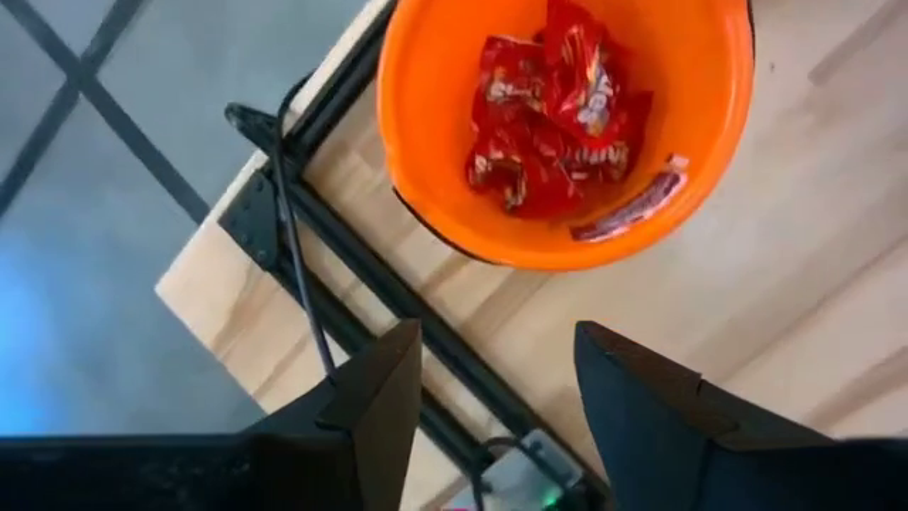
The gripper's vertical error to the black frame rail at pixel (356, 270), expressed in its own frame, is 7.8 cm down.
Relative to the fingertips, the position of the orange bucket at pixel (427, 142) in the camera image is higher.
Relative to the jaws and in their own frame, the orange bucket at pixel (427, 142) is 2.7 cm left, 3.0 cm up and 16.1 cm forward.
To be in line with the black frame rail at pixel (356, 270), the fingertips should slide 9.2 cm left.
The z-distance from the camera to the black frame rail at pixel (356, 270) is 36.9 cm.
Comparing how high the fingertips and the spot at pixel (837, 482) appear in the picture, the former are higher.
